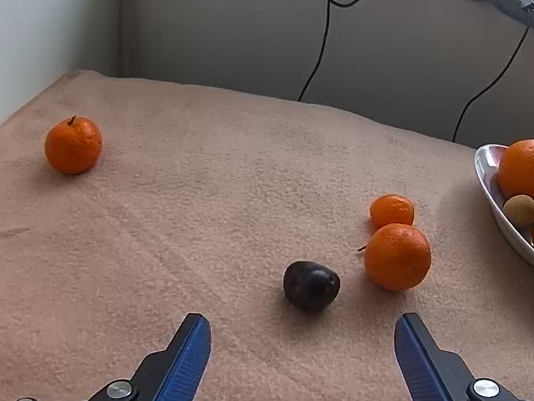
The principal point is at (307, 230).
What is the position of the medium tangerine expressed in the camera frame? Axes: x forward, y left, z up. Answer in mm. (175, -48, -15)
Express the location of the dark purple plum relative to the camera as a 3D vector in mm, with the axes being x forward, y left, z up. (162, -4, -27)
